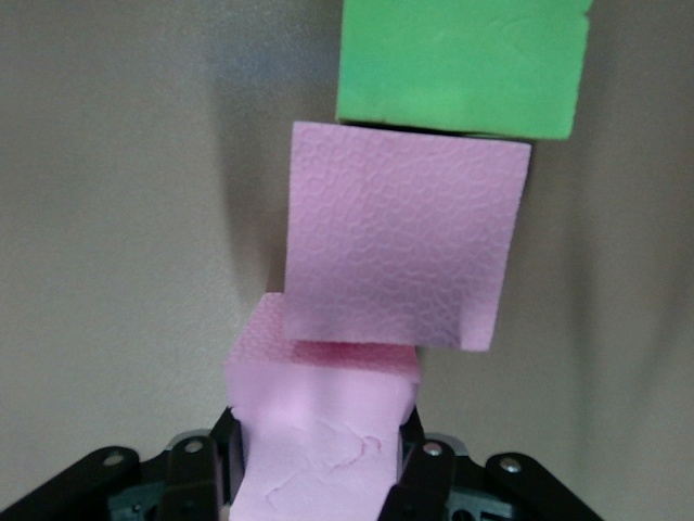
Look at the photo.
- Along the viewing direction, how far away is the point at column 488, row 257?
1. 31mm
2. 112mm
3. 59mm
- 2. 112mm
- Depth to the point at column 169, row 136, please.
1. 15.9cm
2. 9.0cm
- 1. 15.9cm
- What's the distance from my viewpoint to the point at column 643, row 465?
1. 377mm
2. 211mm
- 2. 211mm
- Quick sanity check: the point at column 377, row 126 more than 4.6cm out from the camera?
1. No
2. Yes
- 2. Yes
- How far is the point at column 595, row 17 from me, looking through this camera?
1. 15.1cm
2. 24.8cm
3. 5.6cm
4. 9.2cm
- 1. 15.1cm
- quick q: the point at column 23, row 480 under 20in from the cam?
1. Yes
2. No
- 1. Yes
